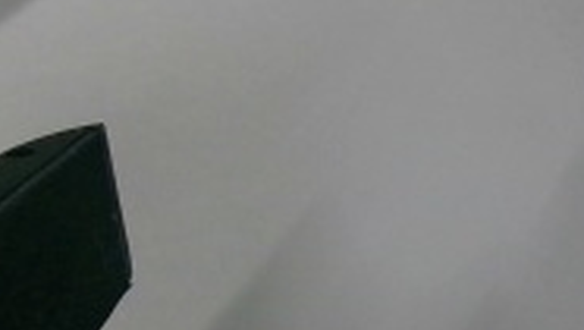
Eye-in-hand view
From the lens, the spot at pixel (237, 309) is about 130 millimetres away.
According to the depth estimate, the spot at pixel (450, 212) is 136 millimetres from the camera.
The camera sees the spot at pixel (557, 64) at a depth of 153 millimetres.
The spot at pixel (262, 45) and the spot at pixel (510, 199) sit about 68 millimetres from each other.
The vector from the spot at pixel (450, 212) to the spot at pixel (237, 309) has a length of 46 millimetres.
